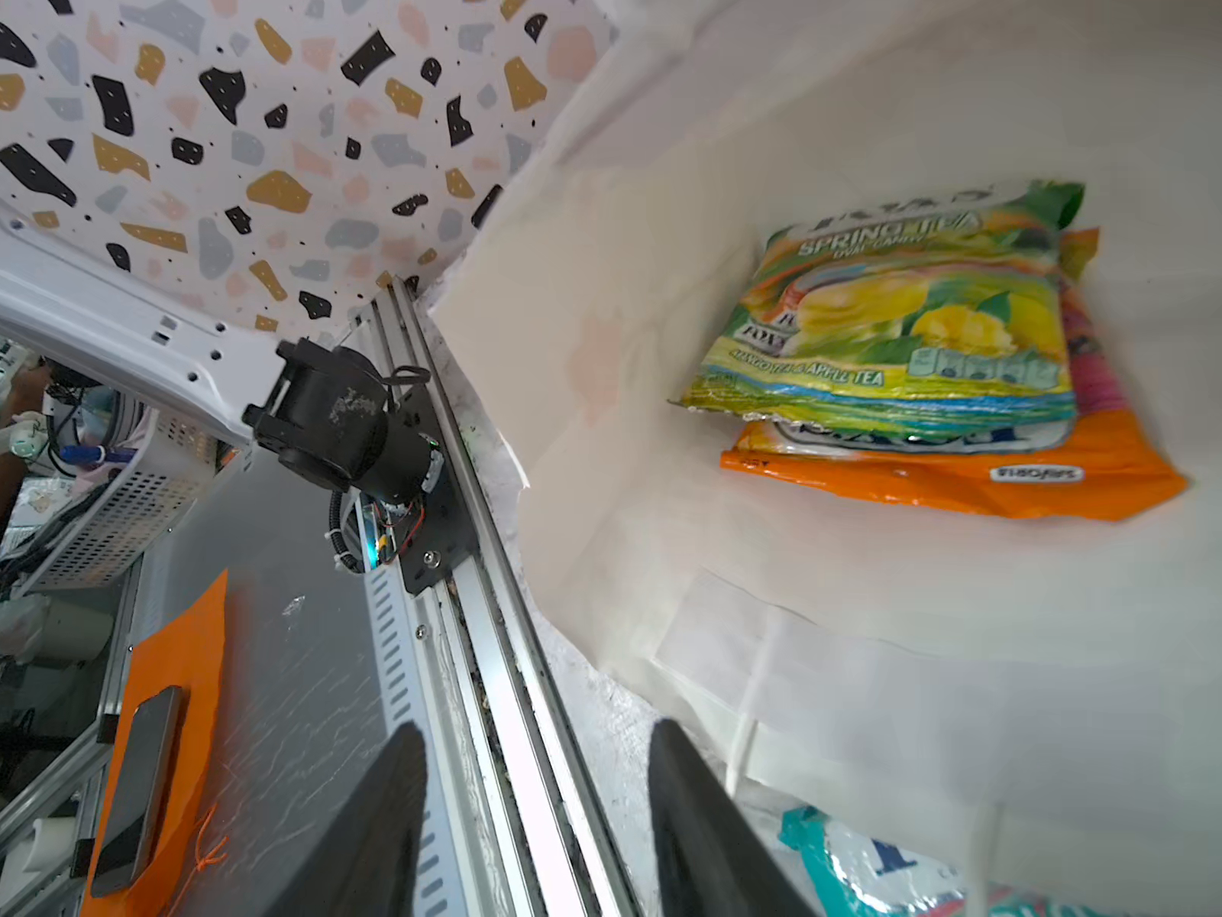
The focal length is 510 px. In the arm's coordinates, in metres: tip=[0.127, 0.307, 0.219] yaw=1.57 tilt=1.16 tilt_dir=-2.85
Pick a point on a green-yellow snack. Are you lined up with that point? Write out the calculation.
Green-yellow snack: at (910, 318)
Spot straight below the gripper: (771, 798)
Gap right in the image ≈ 0.112 m
Gap up in the image ≈ 0.155 m
Image right, in the arm's axes = (cos(yaw), sin(yaw)) = (cos(1.57), sin(1.57)) = (0.001, 1.000)
Image up, in the arm's axes = (-sin(yaw), cos(yaw)) = (-1.000, 0.001)
Move = gap right * image right + gap up * image up = 0.112 * (0.001, 1.000) + 0.155 * (-1.000, 0.001) = (-0.155, 0.112) m
Goal = tip + move = (0.127, 0.307) + (-0.155, 0.112) = (-0.028, 0.419) m
Distance to move = sqrt((-0.155)^2 + 0.112^2) = 0.191 m
Lined up (within 0.02 m)? 0.191 >= 0.02, so no
